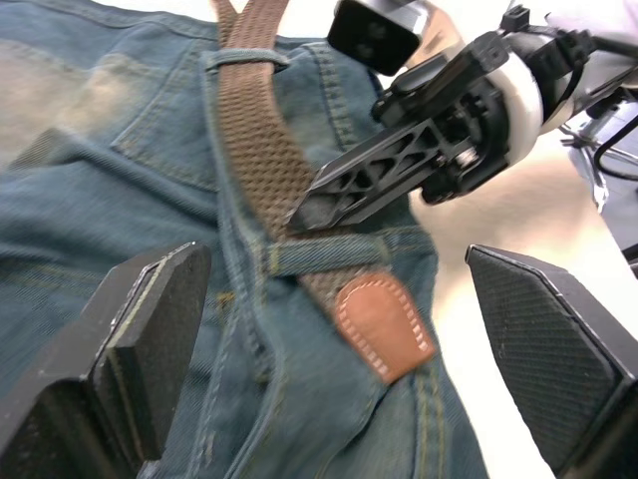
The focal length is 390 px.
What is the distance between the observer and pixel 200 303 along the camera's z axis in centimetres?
9.4

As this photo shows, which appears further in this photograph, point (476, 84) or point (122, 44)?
point (122, 44)

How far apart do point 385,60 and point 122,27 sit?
0.640ft

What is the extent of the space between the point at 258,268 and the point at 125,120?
120 millimetres

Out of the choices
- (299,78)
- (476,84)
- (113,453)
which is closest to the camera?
(113,453)

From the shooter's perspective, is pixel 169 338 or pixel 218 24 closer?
pixel 169 338

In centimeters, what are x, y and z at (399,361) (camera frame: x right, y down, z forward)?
(3.3, 5.0, 16.0)

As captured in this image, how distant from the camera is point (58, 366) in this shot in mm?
54

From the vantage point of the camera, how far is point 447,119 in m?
0.175

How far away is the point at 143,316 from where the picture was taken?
0.063 metres

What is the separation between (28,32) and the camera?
9.87 inches

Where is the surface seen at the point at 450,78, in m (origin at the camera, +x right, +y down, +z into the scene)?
(0.054, -0.065, 0.160)

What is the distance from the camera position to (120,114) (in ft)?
0.710

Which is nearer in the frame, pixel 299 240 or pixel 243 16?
pixel 299 240

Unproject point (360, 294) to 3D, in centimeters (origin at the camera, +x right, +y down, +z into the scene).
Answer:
(1.8, 2.5, 17.2)

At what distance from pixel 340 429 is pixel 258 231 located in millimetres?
90

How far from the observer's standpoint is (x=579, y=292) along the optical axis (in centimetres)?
7.0

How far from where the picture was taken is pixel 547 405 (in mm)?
70

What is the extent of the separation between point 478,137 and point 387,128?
0.041m

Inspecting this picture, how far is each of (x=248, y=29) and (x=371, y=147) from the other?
0.488 feet

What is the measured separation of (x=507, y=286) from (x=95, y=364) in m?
0.078

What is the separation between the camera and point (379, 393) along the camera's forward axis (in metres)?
0.154

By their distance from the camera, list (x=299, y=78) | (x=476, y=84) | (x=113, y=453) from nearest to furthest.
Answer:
1. (x=113, y=453)
2. (x=476, y=84)
3. (x=299, y=78)
